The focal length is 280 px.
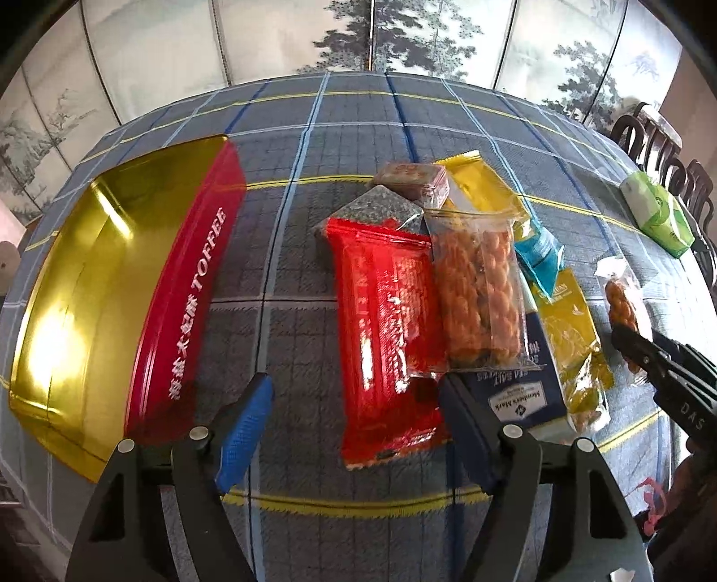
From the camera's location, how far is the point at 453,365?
11.7 cm

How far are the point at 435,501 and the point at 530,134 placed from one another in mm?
428

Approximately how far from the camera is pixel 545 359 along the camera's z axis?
4.44 inches

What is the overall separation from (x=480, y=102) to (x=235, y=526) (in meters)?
0.545

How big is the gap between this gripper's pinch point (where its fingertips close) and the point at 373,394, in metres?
0.027

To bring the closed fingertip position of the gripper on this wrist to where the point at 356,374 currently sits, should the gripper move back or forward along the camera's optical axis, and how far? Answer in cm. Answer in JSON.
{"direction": "back", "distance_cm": 2.6}

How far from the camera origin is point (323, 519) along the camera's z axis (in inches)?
3.95

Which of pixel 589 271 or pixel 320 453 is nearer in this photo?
pixel 320 453

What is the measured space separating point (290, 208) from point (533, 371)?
0.184 meters

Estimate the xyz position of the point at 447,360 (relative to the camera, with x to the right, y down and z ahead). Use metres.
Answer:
(0.040, 0.025, 0.118)

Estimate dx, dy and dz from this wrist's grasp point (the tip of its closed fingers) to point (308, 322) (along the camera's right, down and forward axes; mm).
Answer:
(-26, -25, 17)

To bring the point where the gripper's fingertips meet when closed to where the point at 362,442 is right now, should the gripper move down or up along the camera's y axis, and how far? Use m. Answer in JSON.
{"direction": "down", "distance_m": 0.019}

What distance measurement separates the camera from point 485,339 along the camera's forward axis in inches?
4.25

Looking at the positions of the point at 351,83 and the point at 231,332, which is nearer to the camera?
the point at 231,332

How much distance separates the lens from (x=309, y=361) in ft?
0.452

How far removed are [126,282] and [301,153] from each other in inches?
7.33

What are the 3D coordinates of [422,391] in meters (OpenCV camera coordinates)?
(0.028, 0.037, 0.112)

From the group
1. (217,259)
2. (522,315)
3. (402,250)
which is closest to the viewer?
(522,315)

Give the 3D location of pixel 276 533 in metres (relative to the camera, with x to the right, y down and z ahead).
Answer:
(-0.040, 0.112, 0.095)

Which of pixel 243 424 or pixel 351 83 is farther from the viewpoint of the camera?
pixel 351 83

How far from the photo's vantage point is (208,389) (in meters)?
0.129

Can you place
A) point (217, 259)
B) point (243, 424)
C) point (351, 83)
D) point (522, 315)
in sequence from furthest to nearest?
point (351, 83) → point (217, 259) → point (522, 315) → point (243, 424)

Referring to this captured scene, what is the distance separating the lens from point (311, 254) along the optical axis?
0.550 feet

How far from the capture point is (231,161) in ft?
0.529

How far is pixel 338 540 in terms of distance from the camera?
9.5 centimetres

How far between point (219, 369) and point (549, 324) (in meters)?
0.187

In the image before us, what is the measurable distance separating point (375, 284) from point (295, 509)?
4.50 inches
